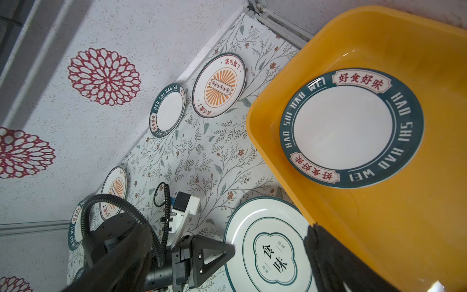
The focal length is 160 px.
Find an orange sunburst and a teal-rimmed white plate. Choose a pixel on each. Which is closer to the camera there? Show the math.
Orange sunburst: at (224, 75), depth ≈ 45.1 cm
Teal-rimmed white plate: at (268, 266), depth ≈ 28.1 cm
Compare the depths: 28.1 < 45.1
Answer: teal-rimmed white plate
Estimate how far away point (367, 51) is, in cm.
26.7
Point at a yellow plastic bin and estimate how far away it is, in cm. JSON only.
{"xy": [399, 221], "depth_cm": 20.9}
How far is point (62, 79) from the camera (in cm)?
43.6
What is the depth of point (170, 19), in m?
0.456
